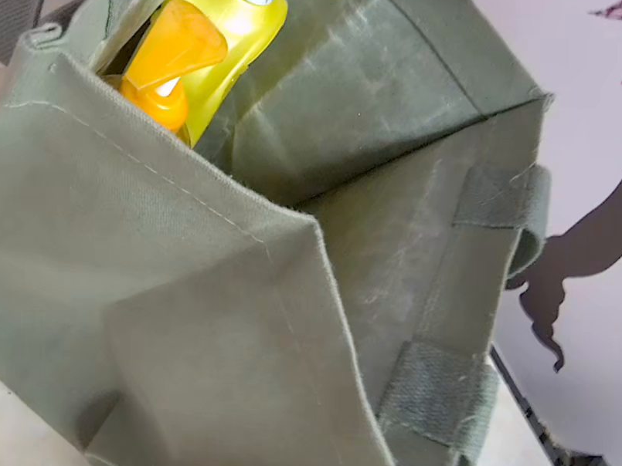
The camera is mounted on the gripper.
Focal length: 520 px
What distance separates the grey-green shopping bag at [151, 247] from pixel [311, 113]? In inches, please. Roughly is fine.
Roughly 8 inches in a straight line.

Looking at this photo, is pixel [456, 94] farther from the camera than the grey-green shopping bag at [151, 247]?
yes

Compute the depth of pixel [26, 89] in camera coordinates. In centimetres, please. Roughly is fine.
I'd estimate 13 centimetres.

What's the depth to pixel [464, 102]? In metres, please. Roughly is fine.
It's roughly 0.34 metres from the lens.

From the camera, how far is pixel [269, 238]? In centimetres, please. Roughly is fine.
18 centimetres.

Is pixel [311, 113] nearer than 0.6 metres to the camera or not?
yes

